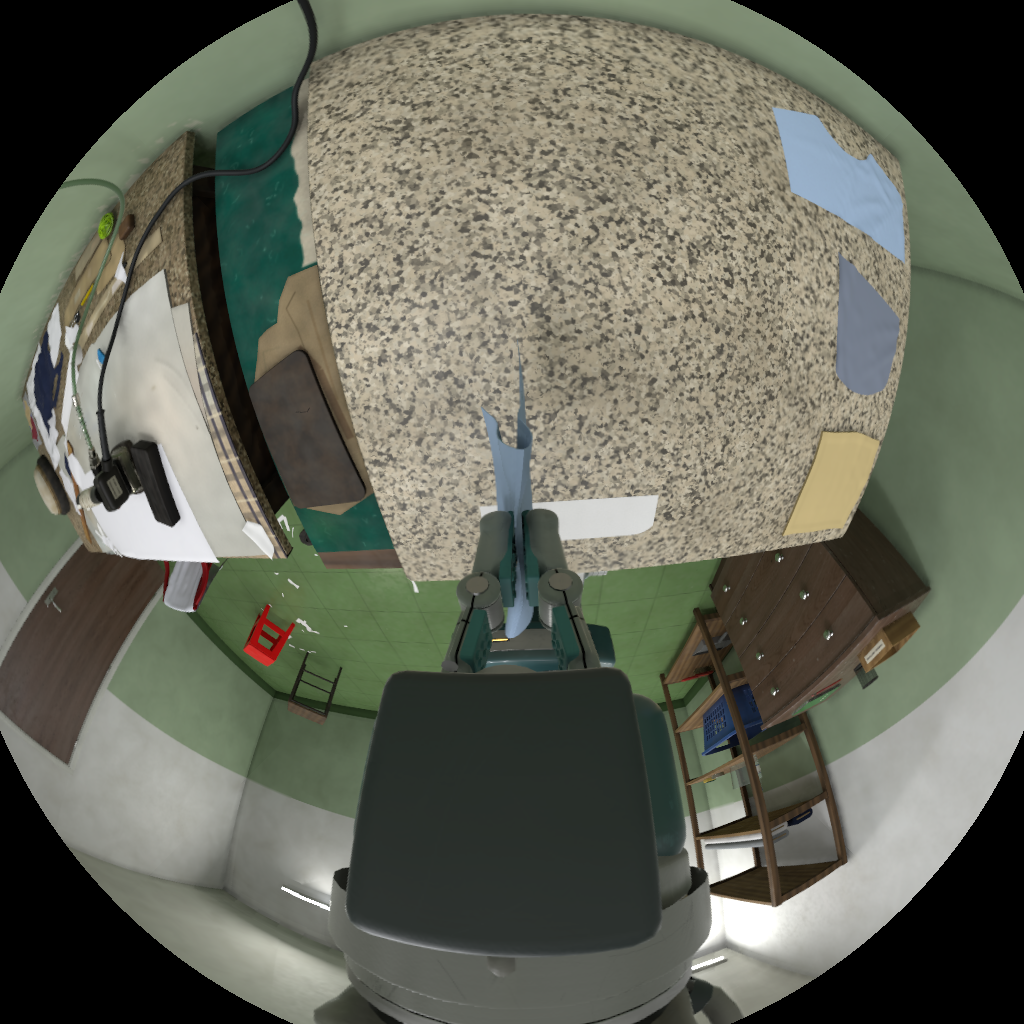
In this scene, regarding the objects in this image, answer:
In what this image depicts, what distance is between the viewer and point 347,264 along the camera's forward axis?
250 millimetres

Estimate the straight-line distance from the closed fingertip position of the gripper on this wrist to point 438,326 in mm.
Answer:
277

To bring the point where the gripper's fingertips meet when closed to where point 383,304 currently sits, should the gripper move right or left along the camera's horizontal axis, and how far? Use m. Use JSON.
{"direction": "left", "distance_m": 0.134}

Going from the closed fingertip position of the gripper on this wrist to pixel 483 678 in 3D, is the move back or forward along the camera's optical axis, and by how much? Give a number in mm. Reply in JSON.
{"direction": "back", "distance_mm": 82}

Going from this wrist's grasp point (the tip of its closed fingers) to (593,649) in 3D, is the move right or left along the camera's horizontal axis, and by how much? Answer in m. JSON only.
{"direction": "right", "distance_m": 0.018}

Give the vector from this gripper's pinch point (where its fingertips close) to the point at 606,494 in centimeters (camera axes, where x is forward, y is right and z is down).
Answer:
(29.4, 11.7, -3.4)

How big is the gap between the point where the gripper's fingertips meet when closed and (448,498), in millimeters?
312

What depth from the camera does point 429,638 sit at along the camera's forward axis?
6.307ft

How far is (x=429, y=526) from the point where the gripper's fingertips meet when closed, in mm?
346

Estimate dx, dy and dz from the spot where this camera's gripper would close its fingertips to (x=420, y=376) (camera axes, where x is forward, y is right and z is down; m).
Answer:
(0.209, -0.100, -0.156)

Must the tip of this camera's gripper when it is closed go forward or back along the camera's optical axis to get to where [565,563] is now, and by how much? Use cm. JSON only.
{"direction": "back", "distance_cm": 1.8}

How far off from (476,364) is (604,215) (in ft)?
0.680

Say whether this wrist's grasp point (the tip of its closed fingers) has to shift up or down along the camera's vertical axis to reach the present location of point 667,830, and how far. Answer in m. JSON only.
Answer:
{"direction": "down", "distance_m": 0.037}

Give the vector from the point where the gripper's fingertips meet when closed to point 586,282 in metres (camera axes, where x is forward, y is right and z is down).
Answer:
(0.150, 0.070, -0.236)

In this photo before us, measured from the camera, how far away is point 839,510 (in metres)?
0.419

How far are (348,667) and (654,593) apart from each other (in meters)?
2.301

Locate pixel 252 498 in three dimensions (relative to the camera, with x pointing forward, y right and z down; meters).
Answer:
(0.386, -0.377, -0.020)

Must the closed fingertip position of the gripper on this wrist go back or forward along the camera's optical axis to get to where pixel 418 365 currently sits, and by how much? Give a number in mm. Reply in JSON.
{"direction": "forward", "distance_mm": 202}

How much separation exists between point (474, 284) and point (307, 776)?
393.9 cm

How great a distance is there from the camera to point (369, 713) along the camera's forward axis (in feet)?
9.205
